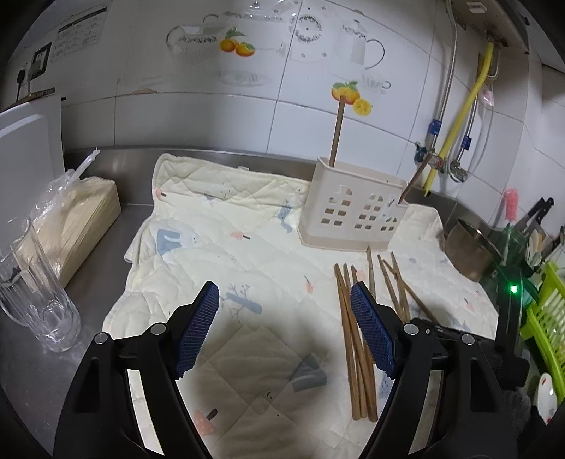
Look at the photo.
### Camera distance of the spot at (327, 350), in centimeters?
The distance between the lens and the spot at (327, 350) is 21.5 centimeters.

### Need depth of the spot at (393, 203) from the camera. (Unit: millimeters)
The z-distance from the camera to the spot at (393, 203) is 348 millimeters.

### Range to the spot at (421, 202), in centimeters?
The spot at (421, 202) lies at roughly 52.8 centimeters from the camera.

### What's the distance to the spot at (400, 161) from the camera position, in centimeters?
The camera sees the spot at (400, 161) at a depth of 47.5 centimeters.

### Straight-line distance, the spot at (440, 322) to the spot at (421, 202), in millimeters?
Measured in 3D, the distance from the spot at (440, 322) to the spot at (421, 202) is 371 millimeters.

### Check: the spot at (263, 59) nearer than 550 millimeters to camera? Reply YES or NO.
YES

